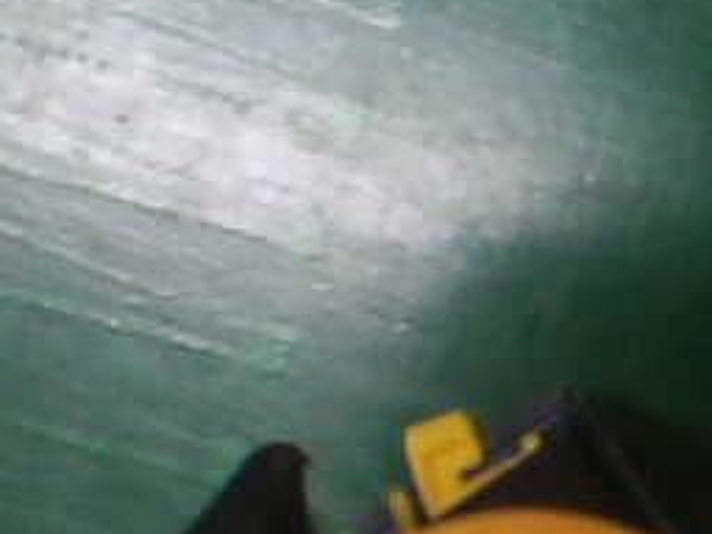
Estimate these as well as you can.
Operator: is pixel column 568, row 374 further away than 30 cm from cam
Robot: No.
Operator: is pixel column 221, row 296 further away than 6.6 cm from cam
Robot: Yes.
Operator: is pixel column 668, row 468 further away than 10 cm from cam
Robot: Yes.
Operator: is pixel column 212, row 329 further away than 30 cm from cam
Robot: No.
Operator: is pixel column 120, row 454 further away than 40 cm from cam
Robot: No.
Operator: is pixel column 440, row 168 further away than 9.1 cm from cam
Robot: Yes.
